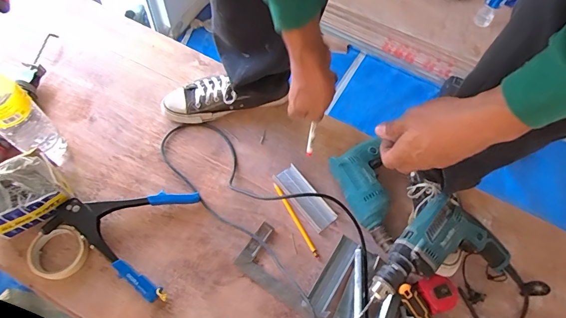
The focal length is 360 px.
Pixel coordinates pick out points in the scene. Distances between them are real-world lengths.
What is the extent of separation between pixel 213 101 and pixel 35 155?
340 mm

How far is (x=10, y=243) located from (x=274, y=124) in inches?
21.48

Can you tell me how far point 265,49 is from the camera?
2.108ft

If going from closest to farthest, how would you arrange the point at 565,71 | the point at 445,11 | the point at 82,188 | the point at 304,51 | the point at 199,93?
the point at 565,71 < the point at 304,51 < the point at 82,188 < the point at 199,93 < the point at 445,11

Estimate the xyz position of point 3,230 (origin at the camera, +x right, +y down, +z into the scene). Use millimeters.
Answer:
(-478, 121, 608)

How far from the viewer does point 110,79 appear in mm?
827

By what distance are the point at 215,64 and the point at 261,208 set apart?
0.379m

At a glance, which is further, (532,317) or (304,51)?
(532,317)

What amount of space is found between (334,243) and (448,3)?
1.561m

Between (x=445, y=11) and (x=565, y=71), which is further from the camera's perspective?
(x=445, y=11)

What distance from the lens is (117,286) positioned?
0.627 metres

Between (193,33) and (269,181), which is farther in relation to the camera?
(193,33)

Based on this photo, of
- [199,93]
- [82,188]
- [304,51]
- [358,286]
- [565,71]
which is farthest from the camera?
[199,93]

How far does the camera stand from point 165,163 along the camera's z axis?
0.734 meters

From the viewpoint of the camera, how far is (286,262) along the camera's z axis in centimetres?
66.2

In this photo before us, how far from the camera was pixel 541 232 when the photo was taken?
729mm

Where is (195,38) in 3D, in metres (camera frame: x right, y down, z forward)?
(-0.434, -0.604, 1.775)

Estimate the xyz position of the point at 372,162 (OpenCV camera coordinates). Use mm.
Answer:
(186, 8, 744)

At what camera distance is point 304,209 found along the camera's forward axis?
0.725 meters

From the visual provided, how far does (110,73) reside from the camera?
83.6cm

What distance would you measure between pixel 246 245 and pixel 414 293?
1.016 feet

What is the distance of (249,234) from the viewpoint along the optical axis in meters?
0.681

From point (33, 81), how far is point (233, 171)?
1.537ft
